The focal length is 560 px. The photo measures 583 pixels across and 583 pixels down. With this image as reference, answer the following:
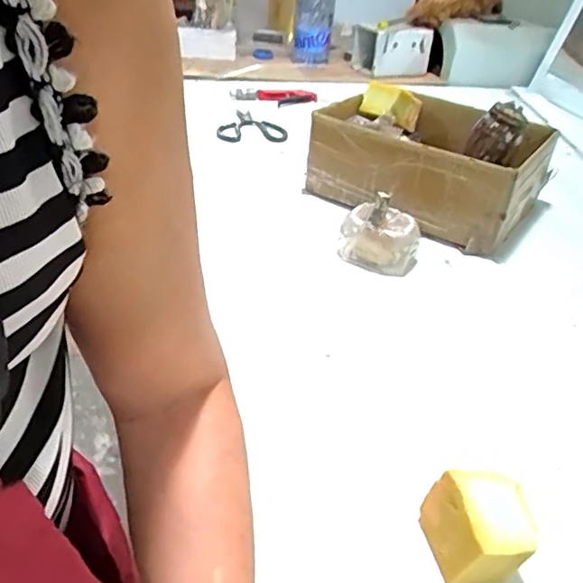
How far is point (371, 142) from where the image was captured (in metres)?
0.790

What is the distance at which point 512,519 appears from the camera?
37.5 cm

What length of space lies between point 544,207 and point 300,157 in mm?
433

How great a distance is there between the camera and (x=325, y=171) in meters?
0.857

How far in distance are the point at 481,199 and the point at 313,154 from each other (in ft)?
0.875

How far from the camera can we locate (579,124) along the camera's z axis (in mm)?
1640

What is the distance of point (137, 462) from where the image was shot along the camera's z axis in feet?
1.011

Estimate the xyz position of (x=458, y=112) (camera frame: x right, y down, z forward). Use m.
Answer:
(0.266, -0.287, 0.889)

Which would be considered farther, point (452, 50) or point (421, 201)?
point (452, 50)

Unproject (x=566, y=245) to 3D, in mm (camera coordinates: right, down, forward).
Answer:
(420, -71, 848)

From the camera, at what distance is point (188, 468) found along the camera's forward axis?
293 millimetres

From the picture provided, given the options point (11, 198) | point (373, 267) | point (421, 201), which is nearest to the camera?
point (11, 198)

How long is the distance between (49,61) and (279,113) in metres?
1.138

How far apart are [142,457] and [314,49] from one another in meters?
1.485

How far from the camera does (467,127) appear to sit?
0.858 meters

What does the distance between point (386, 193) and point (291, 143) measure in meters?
0.349

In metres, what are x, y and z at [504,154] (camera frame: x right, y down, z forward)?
(0.306, -0.196, 0.797)

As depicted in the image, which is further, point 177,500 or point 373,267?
point 373,267

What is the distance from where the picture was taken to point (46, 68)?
0.149 meters

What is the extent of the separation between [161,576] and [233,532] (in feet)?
0.130

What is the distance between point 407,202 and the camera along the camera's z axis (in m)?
0.825

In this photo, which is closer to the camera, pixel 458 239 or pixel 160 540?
pixel 160 540

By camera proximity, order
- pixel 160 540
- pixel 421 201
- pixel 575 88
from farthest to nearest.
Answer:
pixel 575 88
pixel 421 201
pixel 160 540
